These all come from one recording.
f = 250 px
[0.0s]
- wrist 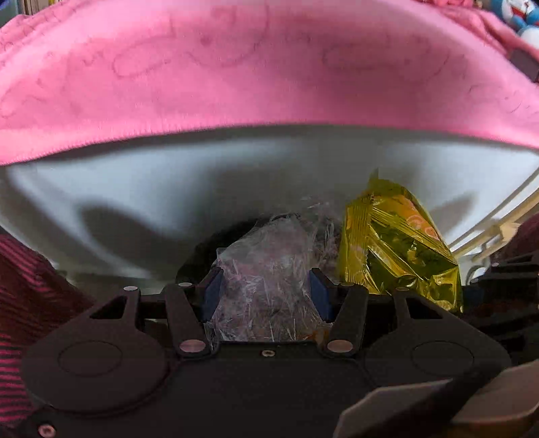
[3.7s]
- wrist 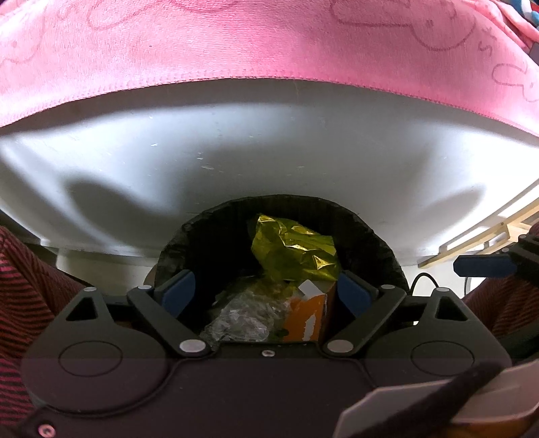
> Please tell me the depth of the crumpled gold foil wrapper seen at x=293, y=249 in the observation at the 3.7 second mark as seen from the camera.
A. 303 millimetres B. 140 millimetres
A. 303 millimetres
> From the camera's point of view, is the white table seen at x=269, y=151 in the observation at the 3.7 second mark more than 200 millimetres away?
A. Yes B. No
A. Yes
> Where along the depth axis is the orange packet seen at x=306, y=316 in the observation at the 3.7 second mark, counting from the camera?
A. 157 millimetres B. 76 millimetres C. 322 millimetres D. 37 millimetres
C. 322 millimetres
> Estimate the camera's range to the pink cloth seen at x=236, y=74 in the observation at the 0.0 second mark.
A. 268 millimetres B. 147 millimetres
B. 147 millimetres
